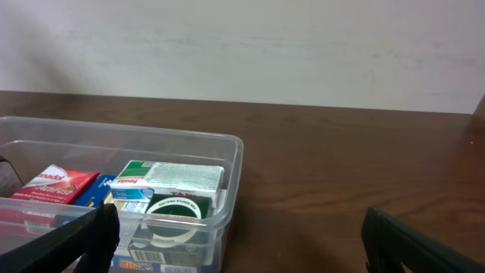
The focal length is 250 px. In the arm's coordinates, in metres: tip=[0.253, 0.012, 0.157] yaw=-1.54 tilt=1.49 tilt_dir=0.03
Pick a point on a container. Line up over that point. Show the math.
Container: pixel (78, 145)
Going straight down, the gripper lands: below the image
Offset right in the image ≈ -0.209 m
Offset up in the image ≈ 0.201 m
Image right, in the arm's axes = (cos(yaw), sin(yaw)) = (cos(-1.54), sin(-1.54)) = (0.031, -1.000)
Image up, in the arm's axes = (-sin(yaw), cos(yaw)) = (1.000, 0.031)
Move = offset right × image right + offset up × image up = -0.209 × (0.031, -1.000) + 0.201 × (1.000, 0.031) = (0.195, 0.215) m
Goal = tip + move = (0.253, 0.012) + (0.195, 0.215) = (0.448, 0.227) m
Distance to move = √(0.195² + 0.215²) = 0.290 m
Already lined up (within 0.02 m)? 0.290 ≥ 0.02, so no
